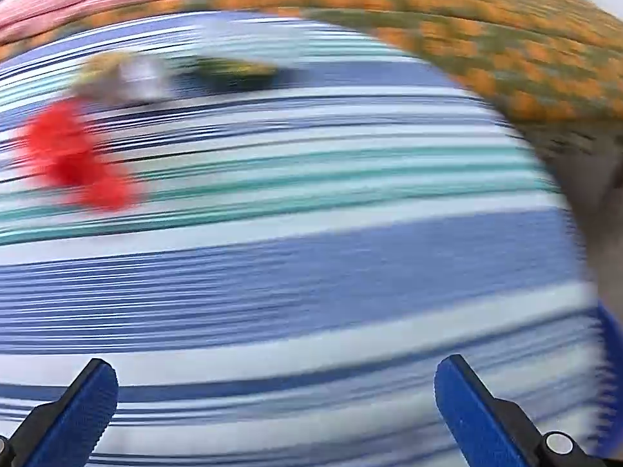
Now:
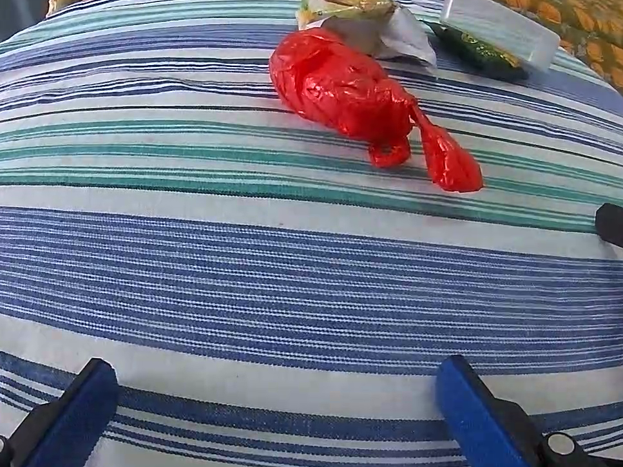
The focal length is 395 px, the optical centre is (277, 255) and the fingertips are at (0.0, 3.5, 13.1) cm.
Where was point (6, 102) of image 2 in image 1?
out of view
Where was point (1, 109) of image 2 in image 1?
out of view
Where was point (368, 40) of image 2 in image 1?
[111, 95]
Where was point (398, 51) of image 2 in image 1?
[129, 98]
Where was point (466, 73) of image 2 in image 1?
[215, 95]
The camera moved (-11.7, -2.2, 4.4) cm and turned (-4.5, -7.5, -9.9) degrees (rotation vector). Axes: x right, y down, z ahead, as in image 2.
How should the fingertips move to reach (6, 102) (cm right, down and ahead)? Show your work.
In image 1: out of view, so can't triangulate
Depth ~ 21.5 cm
Right of the camera ~ -19.1 cm
Down from the camera ~ -10.8 cm
From the fingertips = (right, down, depth) - fingertips = (-19.1, -10.8, 21.5) - (0.0, 3.5, 13.1) = (-19.1, -14.3, 8.4) cm
Between the fingers? no
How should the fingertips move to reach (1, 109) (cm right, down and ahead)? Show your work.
In image 1: out of view, so can't triangulate
Depth ~ 21.2 cm
Right of the camera ~ -19.3 cm
Down from the camera ~ -10.2 cm
From the fingertips = (right, down, depth) - fingertips = (-19.3, -10.2, 21.2) - (0.0, 3.5, 13.1) = (-19.3, -13.7, 8.1) cm
Between the fingers? no
